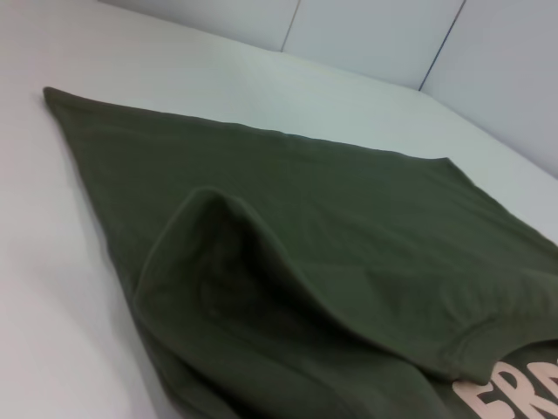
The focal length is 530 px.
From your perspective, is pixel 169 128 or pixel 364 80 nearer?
pixel 169 128

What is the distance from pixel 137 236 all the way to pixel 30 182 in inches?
3.14

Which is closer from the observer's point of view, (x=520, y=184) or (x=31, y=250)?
(x=31, y=250)

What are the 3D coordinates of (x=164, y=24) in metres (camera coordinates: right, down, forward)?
(-0.174, -0.301, 0.854)

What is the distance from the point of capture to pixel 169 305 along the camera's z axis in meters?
0.280

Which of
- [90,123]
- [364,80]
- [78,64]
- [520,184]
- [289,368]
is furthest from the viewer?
[364,80]

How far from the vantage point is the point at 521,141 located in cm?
102.1

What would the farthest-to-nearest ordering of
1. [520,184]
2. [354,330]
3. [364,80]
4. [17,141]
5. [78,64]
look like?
[364,80], [520,184], [78,64], [17,141], [354,330]

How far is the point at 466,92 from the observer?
1123 mm

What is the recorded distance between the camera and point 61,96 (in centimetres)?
46.6

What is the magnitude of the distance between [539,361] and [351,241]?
15.7 centimetres

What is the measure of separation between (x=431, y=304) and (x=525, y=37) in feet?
2.756

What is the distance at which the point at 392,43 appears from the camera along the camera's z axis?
110.8cm

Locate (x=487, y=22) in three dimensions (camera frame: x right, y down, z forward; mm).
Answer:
(436, -388, 1091)

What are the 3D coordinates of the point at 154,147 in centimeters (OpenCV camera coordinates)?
(-10.0, -5.6, 44.8)

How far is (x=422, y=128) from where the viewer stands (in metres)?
0.884

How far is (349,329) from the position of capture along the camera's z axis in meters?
0.315

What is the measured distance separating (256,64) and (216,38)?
0.340 ft

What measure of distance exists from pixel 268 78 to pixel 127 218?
506mm

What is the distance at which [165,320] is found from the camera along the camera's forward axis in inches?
10.61

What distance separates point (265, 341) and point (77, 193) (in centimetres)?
16.2

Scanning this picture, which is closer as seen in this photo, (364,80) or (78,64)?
(78,64)

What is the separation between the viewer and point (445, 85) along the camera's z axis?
1.164m
